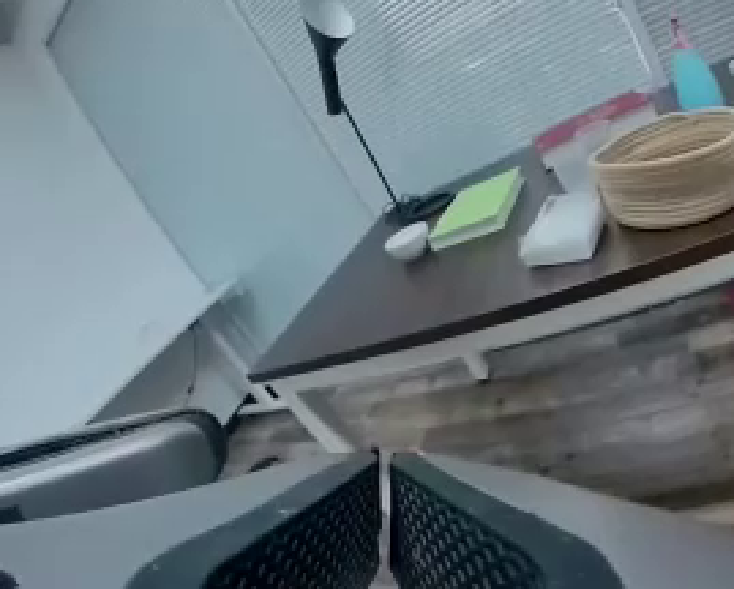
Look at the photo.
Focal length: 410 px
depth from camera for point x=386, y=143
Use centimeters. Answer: 133.0 cm, roughly.
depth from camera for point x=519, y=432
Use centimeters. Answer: 125.1 cm, roughly.
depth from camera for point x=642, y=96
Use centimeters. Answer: 69.6 cm, roughly.
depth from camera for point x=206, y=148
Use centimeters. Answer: 162.1 cm, roughly.
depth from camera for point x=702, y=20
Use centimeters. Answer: 77.4 cm, roughly.
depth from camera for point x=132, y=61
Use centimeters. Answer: 149.9 cm, roughly.
